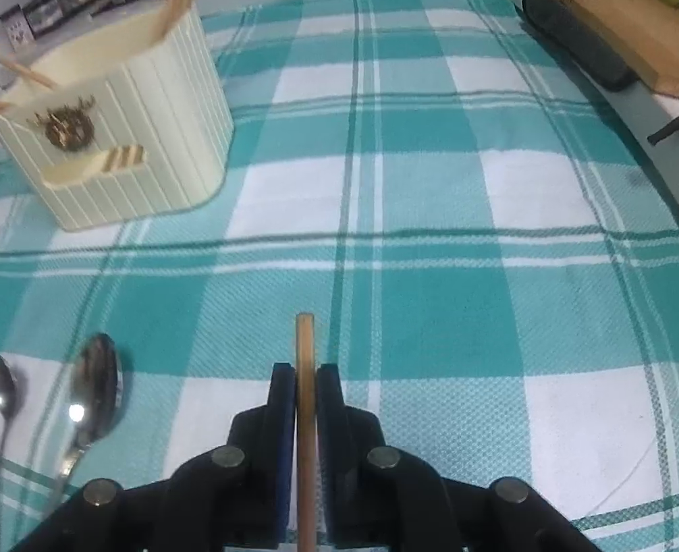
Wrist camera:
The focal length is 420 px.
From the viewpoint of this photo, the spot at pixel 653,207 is 246 mm away.
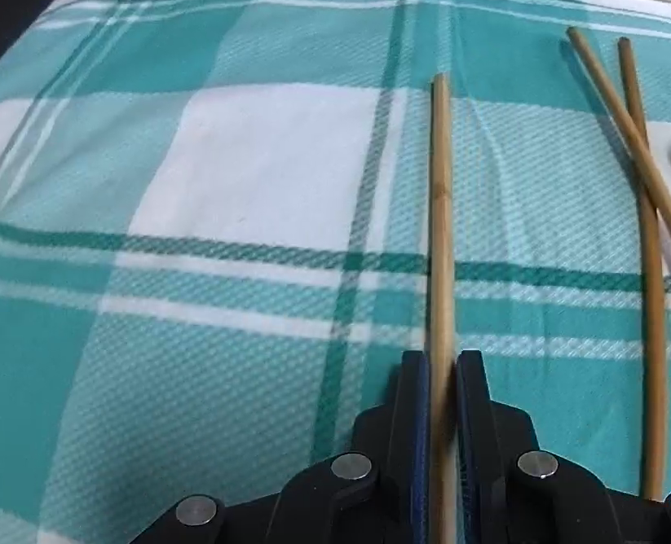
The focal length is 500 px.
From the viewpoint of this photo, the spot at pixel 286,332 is 139 mm away.
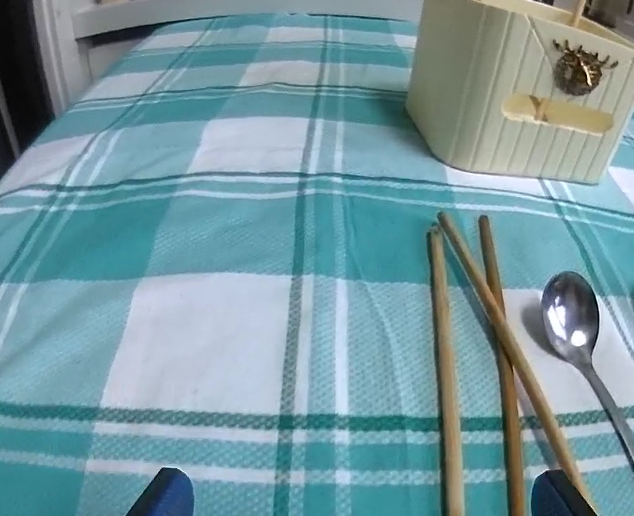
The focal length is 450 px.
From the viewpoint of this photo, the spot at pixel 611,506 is 132 mm away.
